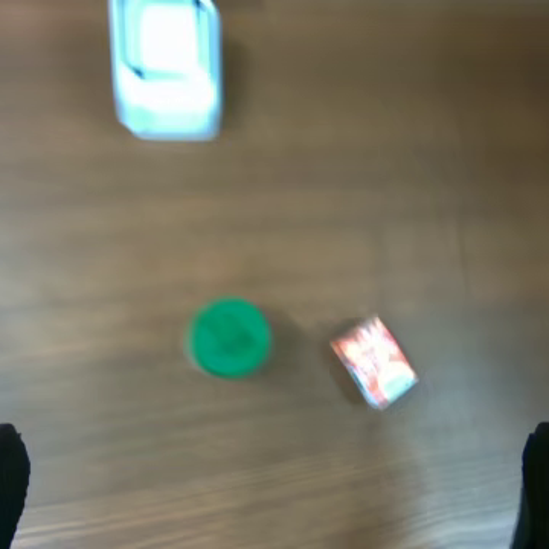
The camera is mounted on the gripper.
(1) Is the small red packet located at a straight-line distance of at most 16 centimetres from the gripper's fingertips? Answer yes or no.
Solution: No.
(2) What direction should the gripper shift laterally to get closer to the green-lidded Knorr jar?
Solution: Left.
